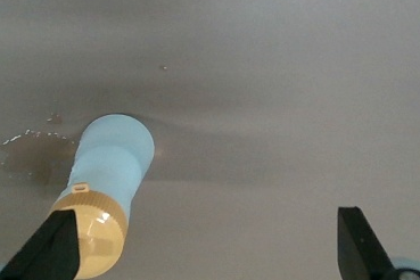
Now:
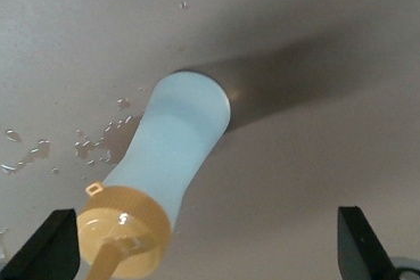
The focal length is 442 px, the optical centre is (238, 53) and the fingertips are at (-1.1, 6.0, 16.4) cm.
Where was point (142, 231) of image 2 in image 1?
[118, 237]
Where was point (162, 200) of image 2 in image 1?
[126, 217]
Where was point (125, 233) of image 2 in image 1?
[102, 234]
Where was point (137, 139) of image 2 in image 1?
[96, 157]
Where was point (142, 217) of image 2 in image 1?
[119, 225]
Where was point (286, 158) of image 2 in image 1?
[171, 220]
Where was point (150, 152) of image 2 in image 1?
[117, 173]
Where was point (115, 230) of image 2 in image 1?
[93, 228]
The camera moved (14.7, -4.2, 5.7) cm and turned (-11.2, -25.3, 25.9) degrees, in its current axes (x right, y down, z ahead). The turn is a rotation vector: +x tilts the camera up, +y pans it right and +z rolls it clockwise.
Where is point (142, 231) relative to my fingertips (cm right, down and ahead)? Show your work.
In image 1: (118, 237)
Lens distortion: small
Without the rotation = (118, 237) rotated by (11.2, 25.3, -25.9) degrees = (382, 134)
Shift in x = 382 - 142 = 240 px
Pixels from centre = 382 - 238 = 144 px
Depth = (focal length * move right - pixels from centre * move ahead) / shift = (442 * 14.7 - 144 * 5.7) / 240 = (6497.4 - 820.8) / 240 = 5676.6 / 240 = 23.7 cm
Right of the camera = (x - centre x) * depth / focal length = (142 - 238) * 23.7 / 442 = -5.1 cm
Down from the camera = (y - centre y) * depth / focal length = (231 - 53) * 23.7 / 442 = 9.5 cm
From the fingertips = (right, down, depth) - fingertips = (-5.1, 9.5, 23.7) - (-1.1, 6.0, 16.4) = (-4.0, 3.5, 7.3) cm
If I closed now, would that point be between the fingertips? no
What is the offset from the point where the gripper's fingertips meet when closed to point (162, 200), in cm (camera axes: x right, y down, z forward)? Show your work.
In image 1: (126, 217)
Lens distortion: small
Without the rotation = (126, 217) rotated by (11.2, 25.3, -25.9) degrees = (381, 115)
Shift in x = 381 - 162 = 219 px
Pixels from centre = 381 - 238 = 143 px
Depth = (focal length * move right - pixels from centre * move ahead) / shift = (442 * 14.7 - 143 * 5.7) / 219 = (6497.4 - 815.1) / 219 = 5682.3 / 219 = 25.9 cm
Right of the camera = (x - centre x) * depth / focal length = (162 - 238) * 25.9 / 442 = -4.5 cm
Down from the camera = (y - centre y) * depth / focal length = (200 - 53) * 25.9 / 442 = 8.6 cm
From the fingertips = (right, down, depth) - fingertips = (-4.5, 8.6, 25.9) - (-1.1, 6.0, 16.4) = (-3.4, 2.6, 9.5) cm
If I closed now, would that point be between the fingertips? no
